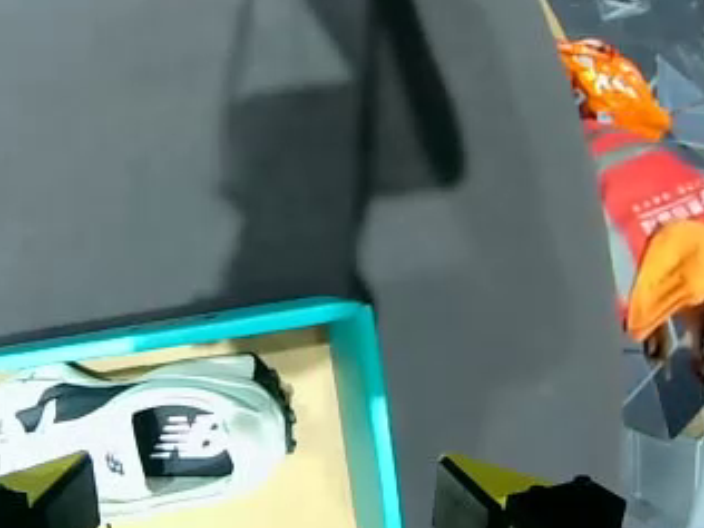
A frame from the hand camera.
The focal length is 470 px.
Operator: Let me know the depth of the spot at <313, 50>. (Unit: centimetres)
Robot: 37.5 centimetres
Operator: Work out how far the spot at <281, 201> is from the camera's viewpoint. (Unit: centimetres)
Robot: 36.4 centimetres
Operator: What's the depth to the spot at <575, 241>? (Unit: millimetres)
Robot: 408 millimetres
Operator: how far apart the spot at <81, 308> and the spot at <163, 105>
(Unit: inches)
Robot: 7.1 inches
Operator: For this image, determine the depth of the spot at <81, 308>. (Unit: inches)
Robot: 13.1 inches
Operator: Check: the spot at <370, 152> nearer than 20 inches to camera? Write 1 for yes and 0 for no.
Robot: 1
